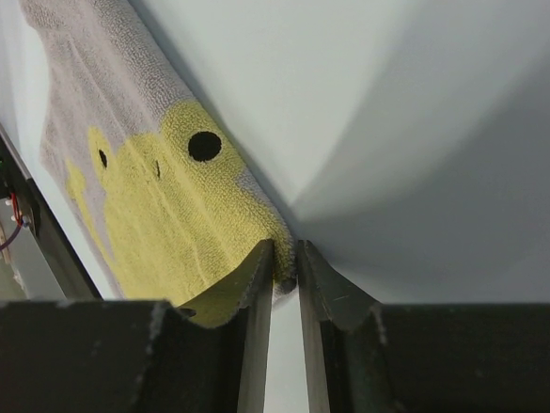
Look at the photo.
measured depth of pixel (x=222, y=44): 14.3 centimeters
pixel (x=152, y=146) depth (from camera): 18.9 centimeters
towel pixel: (x=169, y=210)
